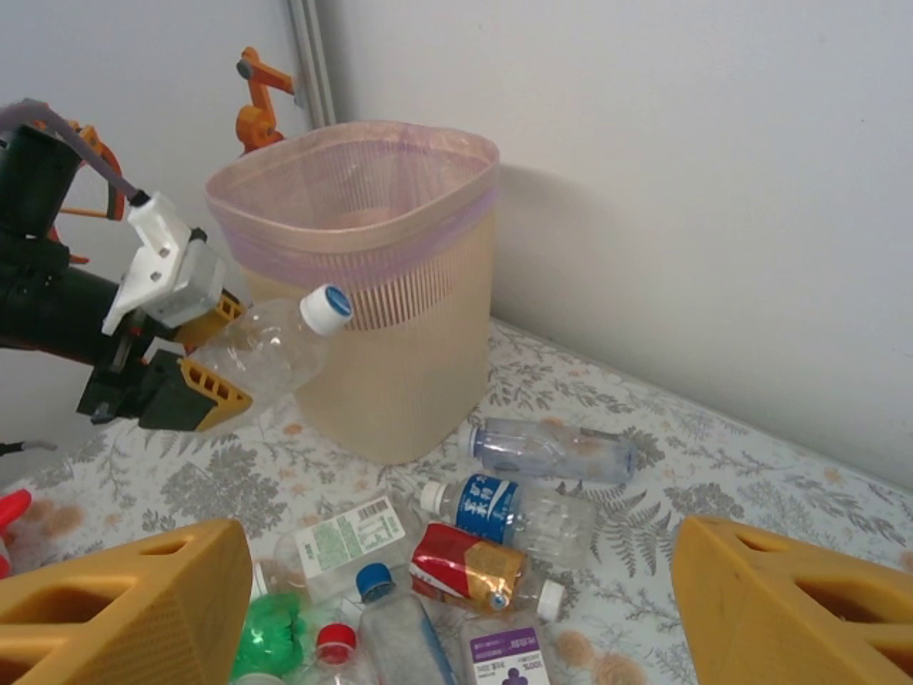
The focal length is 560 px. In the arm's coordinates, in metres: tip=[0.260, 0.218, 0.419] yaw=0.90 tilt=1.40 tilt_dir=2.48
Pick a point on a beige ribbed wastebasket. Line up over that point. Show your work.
Beige ribbed wastebasket: pixel (414, 357)
Where the gripper would land: below the image
Offset right in the image ≈ -0.056 m
Offset up in the image ≈ 0.372 m
Image right, in the arm's axes = (cos(yaw), sin(yaw)) = (cos(0.90), sin(0.90)) = (0.622, 0.783)
Image up, in the arm's axes = (-sin(yaw), cos(yaw)) = (-0.783, 0.622)
Move = offset right × image right + offset up × image up = -0.056 × (0.622, 0.783) + 0.372 × (-0.783, 0.622) = (-0.326, 0.188) m
New position = tip + move = (0.260, 0.218) + (-0.326, 0.188) = (-0.066, 0.406) m
Distance to move = √((-0.326)² + 0.188²) = 0.376 m
Lined up before moving (within 0.02 m)? 0.376 ≥ 0.02, so no
